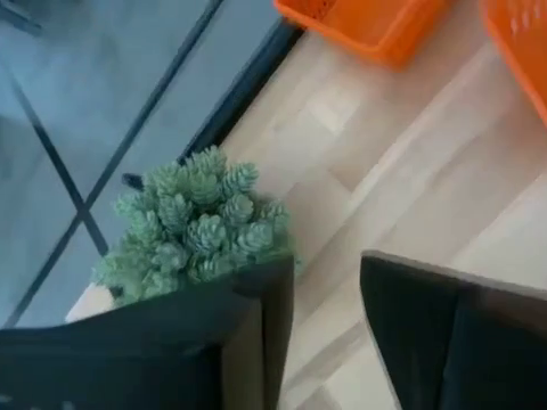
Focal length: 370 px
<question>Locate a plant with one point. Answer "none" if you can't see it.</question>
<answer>(196,222)</answer>
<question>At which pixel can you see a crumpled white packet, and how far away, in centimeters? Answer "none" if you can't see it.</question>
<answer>none</answer>
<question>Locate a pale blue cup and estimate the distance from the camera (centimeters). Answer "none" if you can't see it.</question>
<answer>none</answer>
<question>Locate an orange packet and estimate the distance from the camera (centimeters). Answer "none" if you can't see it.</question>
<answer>none</answer>
